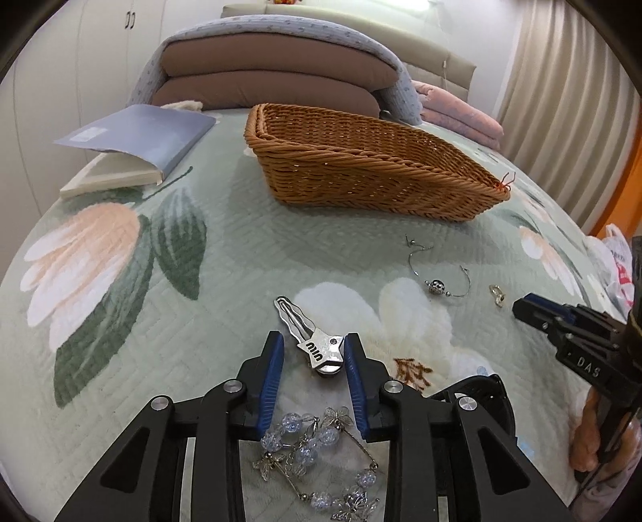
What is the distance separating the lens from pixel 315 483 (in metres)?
0.081

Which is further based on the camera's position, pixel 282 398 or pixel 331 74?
pixel 331 74

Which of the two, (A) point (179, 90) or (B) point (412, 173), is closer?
(B) point (412, 173)

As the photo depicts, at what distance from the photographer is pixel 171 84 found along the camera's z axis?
0.404 metres

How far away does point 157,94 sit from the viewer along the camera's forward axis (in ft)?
1.341

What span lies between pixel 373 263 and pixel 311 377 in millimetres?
98

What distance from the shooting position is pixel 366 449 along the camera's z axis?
0.094 meters

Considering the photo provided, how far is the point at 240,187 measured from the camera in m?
0.223

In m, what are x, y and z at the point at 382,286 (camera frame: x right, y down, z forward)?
(0.045, 0.008, 0.166)

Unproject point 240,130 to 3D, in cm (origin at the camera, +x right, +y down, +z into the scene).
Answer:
(-13.0, -24.6, 35.7)

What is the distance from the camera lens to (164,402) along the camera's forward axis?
0.061 meters

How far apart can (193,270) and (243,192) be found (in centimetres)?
10.3

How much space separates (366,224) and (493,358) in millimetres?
153

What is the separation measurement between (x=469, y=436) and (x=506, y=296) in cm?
19.7

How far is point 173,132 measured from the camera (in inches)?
10.37

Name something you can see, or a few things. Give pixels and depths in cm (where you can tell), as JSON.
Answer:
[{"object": "floral bedspread", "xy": [240, 257], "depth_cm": 16.3}, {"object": "beaded bracelet", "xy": [316, 461]}, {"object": "silver hair clip", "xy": [311, 335], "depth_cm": 13.1}, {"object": "wicker basket", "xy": [361, 176], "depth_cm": 18.4}]

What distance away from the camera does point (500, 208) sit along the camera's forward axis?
34.3 centimetres
